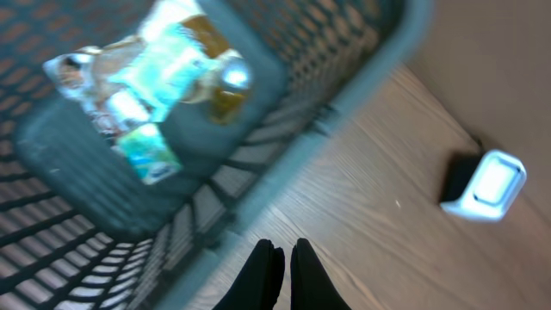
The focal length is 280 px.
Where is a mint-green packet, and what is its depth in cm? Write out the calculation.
Location: (144, 149)
Opposite edges: (133, 131), (163, 178)
Span in the image = sqrt((163 - 133)^2 + (178 - 131)^2) = 56 px
Real span ≈ 7.2 cm
Distance = focal length * real span / span in the image = 280 * 7.2 / 56 = 36.0 cm
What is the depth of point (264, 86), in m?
0.450
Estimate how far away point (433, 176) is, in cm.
55.2
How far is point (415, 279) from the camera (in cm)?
52.8
